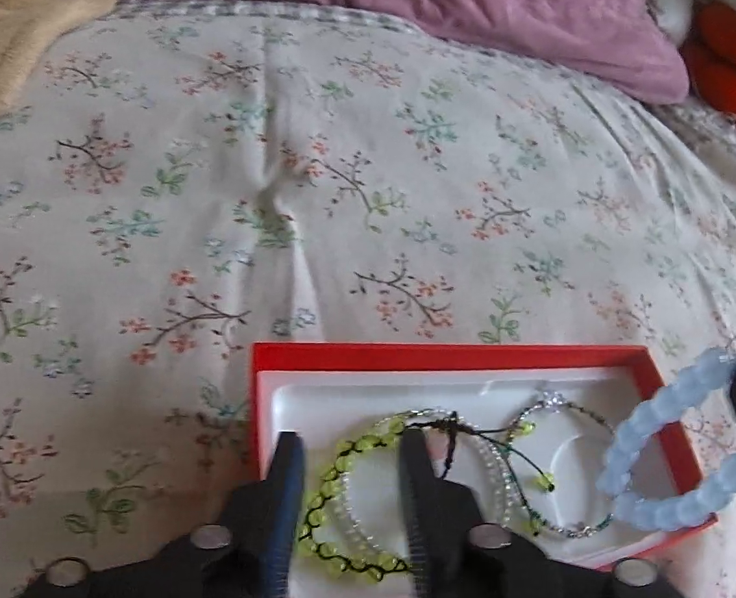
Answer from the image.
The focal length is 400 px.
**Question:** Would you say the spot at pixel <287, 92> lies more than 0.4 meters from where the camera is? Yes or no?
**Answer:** No.

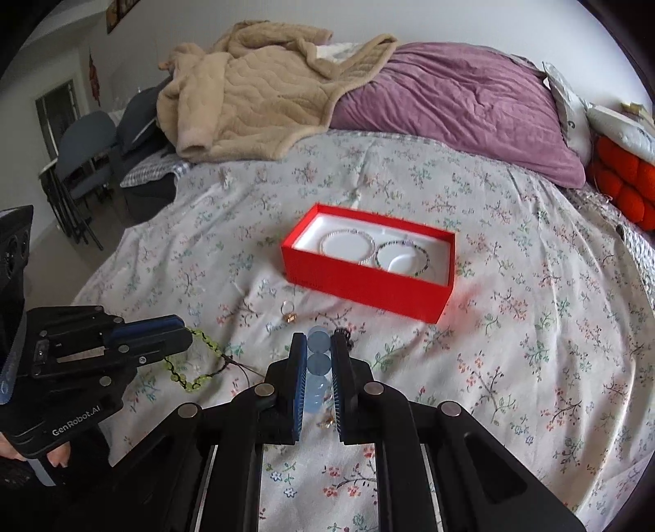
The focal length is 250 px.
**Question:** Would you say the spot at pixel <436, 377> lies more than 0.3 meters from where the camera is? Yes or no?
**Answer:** No.

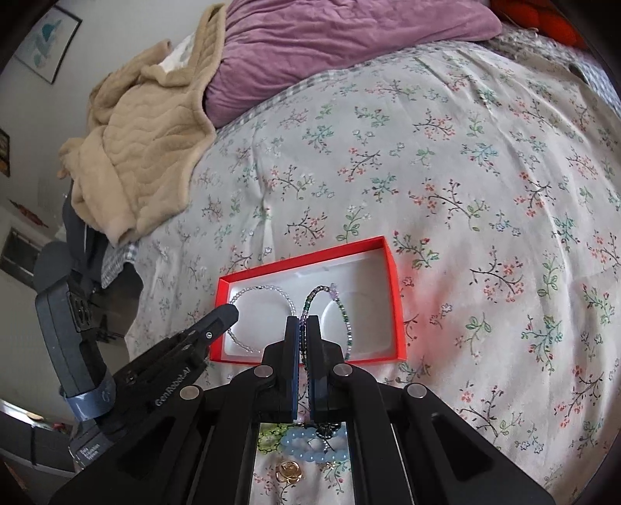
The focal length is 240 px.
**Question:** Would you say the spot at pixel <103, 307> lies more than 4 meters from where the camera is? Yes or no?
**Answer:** No.

